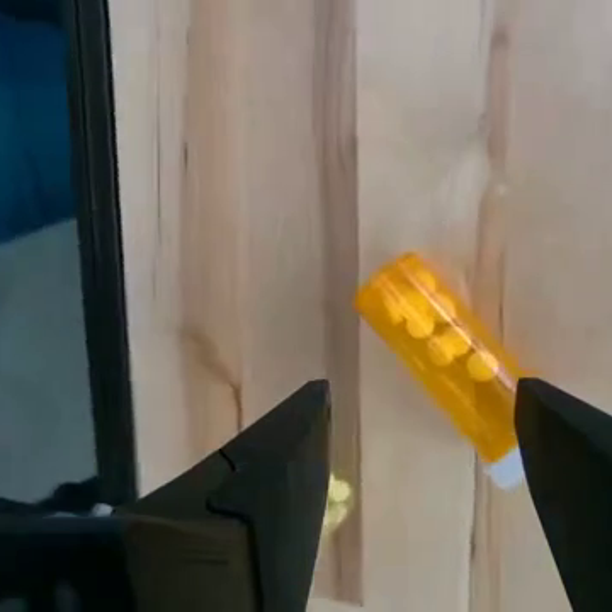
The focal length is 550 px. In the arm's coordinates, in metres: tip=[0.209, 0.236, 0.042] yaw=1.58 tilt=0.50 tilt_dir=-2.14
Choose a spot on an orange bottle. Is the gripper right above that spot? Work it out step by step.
Orange bottle: at (441, 356)
Going straight down, the gripper lands at: (480, 367)
Error right in the image ≈ -0.011 m
Error up in the image ≈ 0.002 m
Image right, in the arm's axes = (cos(yaw), sin(yaw)) = (cos(1.58), sin(1.58)) = (-0.009, 1.000)
Image up, in the arm's axes = (-sin(yaw), cos(yaw)) = (-1.000, -0.009)
Move = error right × image right + error up × image up = -0.011 × (-0.009, 1.000) + 0.002 × (-1.000, -0.009) = (-0.002, -0.011) m
Goal = tip + move = (0.209, 0.236) + (-0.002, -0.011) = (0.207, 0.225) m
Length of the move = √((-0.002)² + (-0.011)²) = 0.011 m
Lined up (within 0.02 m)? 0.011 < 0.02, so yes
